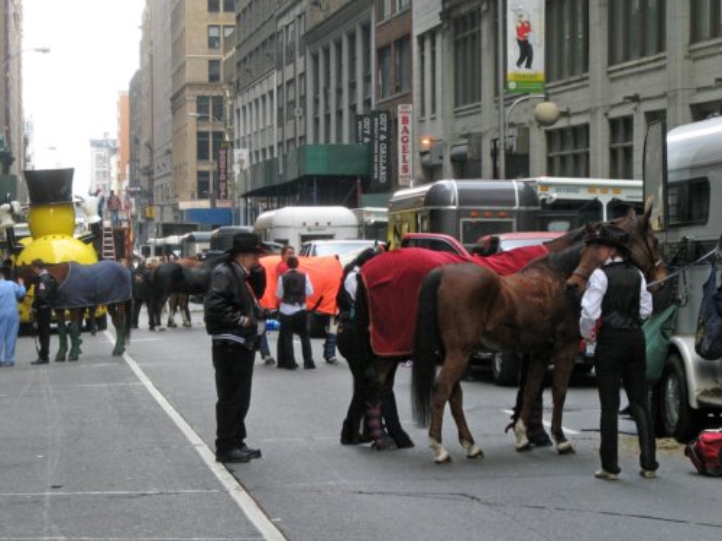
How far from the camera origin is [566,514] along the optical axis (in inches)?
397

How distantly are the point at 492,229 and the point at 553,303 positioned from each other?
15067 millimetres

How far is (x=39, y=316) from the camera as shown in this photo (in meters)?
26.3

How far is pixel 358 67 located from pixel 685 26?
37.8m

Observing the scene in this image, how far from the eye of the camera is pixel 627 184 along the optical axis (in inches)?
1135

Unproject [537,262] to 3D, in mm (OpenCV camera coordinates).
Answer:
(1585, -72, 13186)

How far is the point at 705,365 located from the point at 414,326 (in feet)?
8.73

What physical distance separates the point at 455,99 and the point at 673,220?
40067 millimetres

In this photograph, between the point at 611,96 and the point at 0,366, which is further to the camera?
the point at 611,96

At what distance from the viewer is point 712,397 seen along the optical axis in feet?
42.8

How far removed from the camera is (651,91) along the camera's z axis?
3721 cm

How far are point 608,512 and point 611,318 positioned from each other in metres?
1.96

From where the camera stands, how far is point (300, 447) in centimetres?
1374

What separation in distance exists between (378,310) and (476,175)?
1503 inches

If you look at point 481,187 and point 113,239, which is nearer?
point 481,187

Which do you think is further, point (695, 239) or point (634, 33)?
point (634, 33)

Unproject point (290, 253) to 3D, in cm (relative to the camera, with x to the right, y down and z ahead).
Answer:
(-118, -28, 2426)

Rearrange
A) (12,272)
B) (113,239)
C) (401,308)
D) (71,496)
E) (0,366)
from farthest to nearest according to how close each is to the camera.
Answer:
(113,239) → (12,272) → (0,366) → (401,308) → (71,496)

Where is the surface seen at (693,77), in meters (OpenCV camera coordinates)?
(7.91, -4.59, 34.90)

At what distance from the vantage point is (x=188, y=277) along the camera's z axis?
1462 inches

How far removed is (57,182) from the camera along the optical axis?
37494 mm

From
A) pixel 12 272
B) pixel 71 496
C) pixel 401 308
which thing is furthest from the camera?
pixel 12 272

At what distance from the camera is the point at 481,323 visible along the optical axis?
1263 cm
